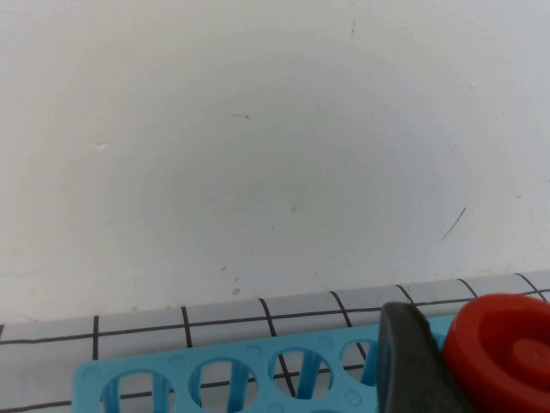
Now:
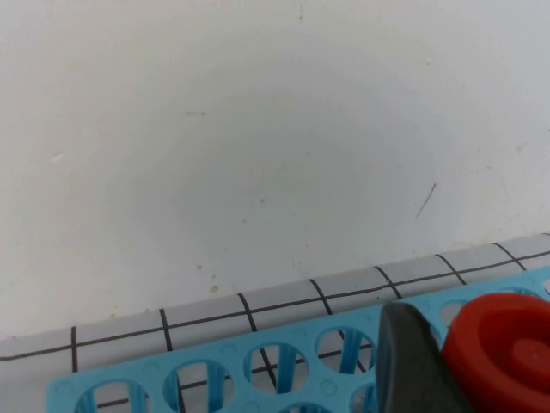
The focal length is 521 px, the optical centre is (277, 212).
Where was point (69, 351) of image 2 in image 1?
[90, 340]
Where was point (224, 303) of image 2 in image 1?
[246, 306]
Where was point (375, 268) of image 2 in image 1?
[397, 286]
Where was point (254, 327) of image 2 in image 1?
[274, 333]
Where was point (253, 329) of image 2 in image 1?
[274, 335]
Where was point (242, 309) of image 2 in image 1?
[263, 314]
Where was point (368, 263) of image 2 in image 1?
[390, 281]
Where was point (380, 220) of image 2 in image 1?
[406, 239]
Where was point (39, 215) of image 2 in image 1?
[77, 202]
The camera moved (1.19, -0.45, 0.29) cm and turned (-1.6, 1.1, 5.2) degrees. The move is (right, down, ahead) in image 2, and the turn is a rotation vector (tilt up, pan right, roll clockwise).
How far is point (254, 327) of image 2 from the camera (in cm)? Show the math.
Same point in image 1: (274, 333)
Lens distortion: small
Without the rotation = (274, 333) rotated by (1.6, -1.1, -5.2) degrees = (274, 318)
Shift in x = 274 - 254 = 20 px
Pixels from centre = 274 - 277 = -3 px
Depth = (focal length · move right - pixels from centre · move ahead) / shift = (521 · 1.19 - (-3) · 0.29) / 20 = (619.99 - (-0.87)) / 20 = 620.86 / 20 = 31.0 cm
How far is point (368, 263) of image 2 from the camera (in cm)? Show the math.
Same point in image 1: (390, 281)
Lens distortion: small
Without the rotation = (390, 281) rotated by (1.6, -1.1, -5.2) degrees = (384, 256)
Shift in x = 384 - 368 = 16 px
Pixels from centre = 384 - 277 = 107 px
Depth = (focal length · move right - pixels from centre · move ahead) / shift = (521 · 1.19 - 107 · 0.29) / 16 = (619.99 - 31.03) / 16 = 588.96 / 16 = 36.8 cm
